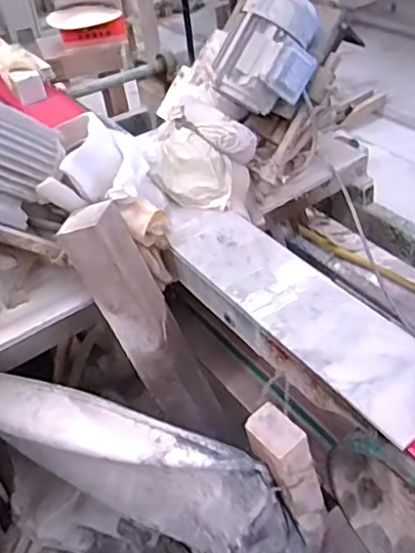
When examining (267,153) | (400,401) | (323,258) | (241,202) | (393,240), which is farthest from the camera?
(323,258)

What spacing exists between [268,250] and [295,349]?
232 mm

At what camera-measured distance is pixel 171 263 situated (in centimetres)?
107.2

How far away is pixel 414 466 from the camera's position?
72.0 cm

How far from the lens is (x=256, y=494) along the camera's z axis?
0.875m

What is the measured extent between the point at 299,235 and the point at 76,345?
2.812 feet

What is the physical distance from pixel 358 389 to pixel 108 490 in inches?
21.64

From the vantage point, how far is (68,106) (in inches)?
62.76

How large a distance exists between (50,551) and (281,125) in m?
1.071

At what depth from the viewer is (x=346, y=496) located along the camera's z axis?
2.975 feet

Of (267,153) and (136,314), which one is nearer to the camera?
(136,314)

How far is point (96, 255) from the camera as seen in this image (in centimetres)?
96.4

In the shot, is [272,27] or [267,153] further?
[267,153]

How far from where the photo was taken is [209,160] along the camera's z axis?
112.0 cm

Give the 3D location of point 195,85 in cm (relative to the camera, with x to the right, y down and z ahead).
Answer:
(-3.0, -46.3, 139.4)

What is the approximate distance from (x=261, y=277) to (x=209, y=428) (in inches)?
13.55

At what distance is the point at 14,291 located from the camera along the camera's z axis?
1.063 meters

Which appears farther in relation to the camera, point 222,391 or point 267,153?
point 267,153

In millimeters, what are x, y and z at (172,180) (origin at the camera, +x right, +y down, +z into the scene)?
(-66, -187, 1126)

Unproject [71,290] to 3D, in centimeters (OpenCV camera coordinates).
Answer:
(-24.7, 2.3, 110.4)

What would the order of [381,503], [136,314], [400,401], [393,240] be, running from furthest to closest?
1. [393,240]
2. [136,314]
3. [381,503]
4. [400,401]

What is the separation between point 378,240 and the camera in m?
1.572

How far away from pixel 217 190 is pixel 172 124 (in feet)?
0.551
